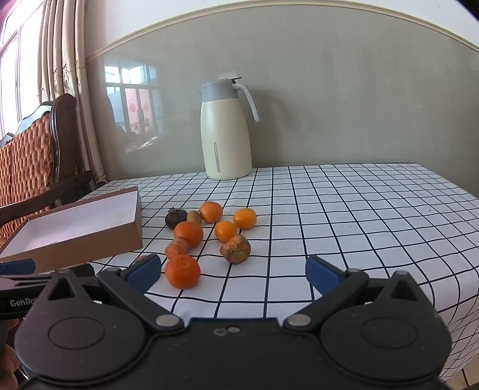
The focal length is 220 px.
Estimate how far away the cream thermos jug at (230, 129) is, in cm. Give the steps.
Physical size ≈ 12.7 cm
Opposite edges: (200, 129), (247, 129)
Size in the image = 247 − 200 = 47 px
Distance = focal length × physical size / size in the image = 220 × 12.7 / 47 = 59.4 cm
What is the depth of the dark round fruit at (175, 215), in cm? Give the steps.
Physical size ≈ 4.1 cm
Opposite edges: (165, 223), (184, 210)
Size in the image = √((184 − 165)² + (223 − 210)²) = 23 px
Distance = focal length × physical size / size in the image = 220 × 4.1 / 23 = 39.2 cm
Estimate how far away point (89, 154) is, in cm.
75.3
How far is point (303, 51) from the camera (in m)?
0.543
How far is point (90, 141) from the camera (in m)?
0.732
